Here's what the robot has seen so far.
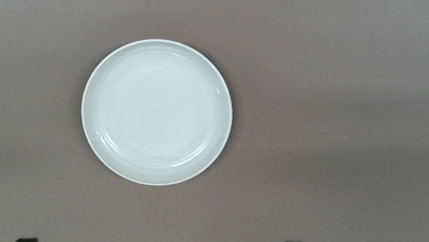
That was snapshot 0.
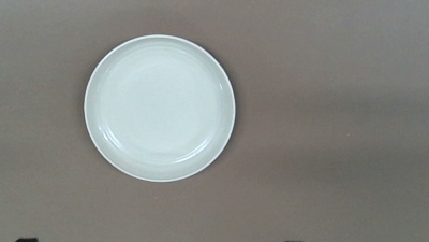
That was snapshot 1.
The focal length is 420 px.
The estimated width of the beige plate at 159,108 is 202mm.
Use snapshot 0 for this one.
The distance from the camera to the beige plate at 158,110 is 568mm.
